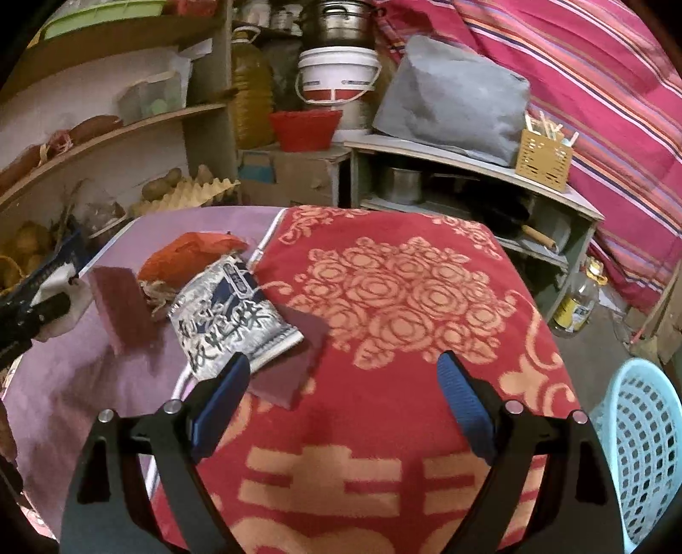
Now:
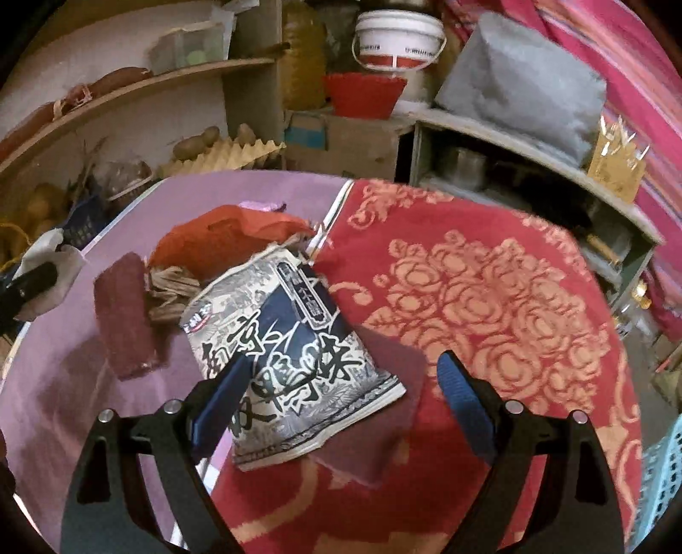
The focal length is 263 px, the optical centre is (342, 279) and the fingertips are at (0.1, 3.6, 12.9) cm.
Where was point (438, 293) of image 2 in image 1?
[344, 281]
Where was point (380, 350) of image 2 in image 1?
[291, 316]
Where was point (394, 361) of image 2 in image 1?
[300, 322]
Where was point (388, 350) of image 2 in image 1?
[297, 317]
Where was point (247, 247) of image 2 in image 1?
[204, 260]
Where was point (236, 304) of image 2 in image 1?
[199, 293]
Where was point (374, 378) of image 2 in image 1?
[278, 327]
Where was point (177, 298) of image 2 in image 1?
[166, 302]
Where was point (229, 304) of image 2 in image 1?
[194, 294]
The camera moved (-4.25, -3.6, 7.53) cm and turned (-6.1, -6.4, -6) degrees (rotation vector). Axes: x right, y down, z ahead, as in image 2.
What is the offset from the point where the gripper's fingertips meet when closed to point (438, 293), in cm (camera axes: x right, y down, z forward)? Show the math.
Match in image 1: (344, 281)
Lens distortion: too large to triangulate
Estimated depth ≈ 20.0 cm
Right of the camera ≈ 7.7 cm
Down from the camera ≈ 1.1 cm
From the fingertips = (right, down, depth) - fingertips = (7.7, 1.1, 20.0) - (0.1, 3.6, 12.9) = (7.6, -2.5, 7.1) cm
Between the fingers? no
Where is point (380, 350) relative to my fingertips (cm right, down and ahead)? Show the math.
Match in image 1: (291, 316)
Lens distortion: small
Without the rotation = (291, 316) rotated by (6.1, 6.4, 6) degrees = (319, 284)
Shift in y = 284 - 350 = -66 px
Pixels from centre = 284 - 279 = 5 px
Depth = (focal length × move down - pixels from centre × move ahead) / shift = (263 × (-3.6) - 5 × 7.53) / (-66) = (-946.8 - 37.65) / (-66) = -984.45 / (-66) = 14.9 cm
Right of the camera = (x - centre x) × depth / focal length = (380 - 342) × 14.9 / 263 = 2.2 cm
Down from the camera = (y - centre y) × depth / focal length = (350 - 279) × 14.9 / 263 = 4.0 cm
From the fingertips = (right, down, depth) - fingertips = (2.2, 4.0, 14.9) - (0.1, 3.6, 12.9) = (2.1, 0.4, 2.0) cm
Between the fingers? no
